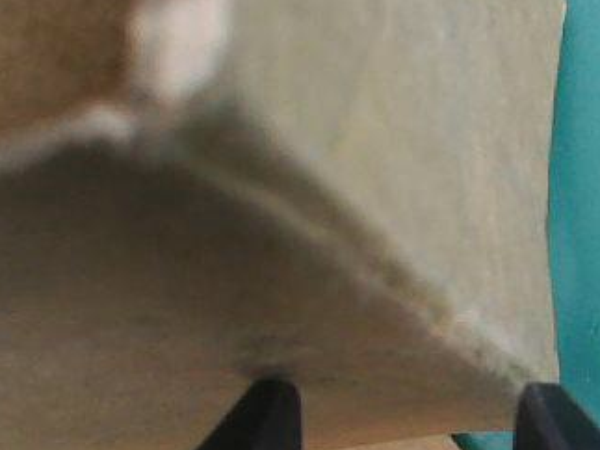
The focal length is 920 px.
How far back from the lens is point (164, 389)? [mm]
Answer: 129 millimeters
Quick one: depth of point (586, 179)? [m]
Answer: 0.223 meters
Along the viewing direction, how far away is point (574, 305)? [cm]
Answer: 22.3 centimeters
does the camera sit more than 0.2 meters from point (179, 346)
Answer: no
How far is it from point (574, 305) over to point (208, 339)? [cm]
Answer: 14.1 centimeters
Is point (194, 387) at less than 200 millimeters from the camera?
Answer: yes
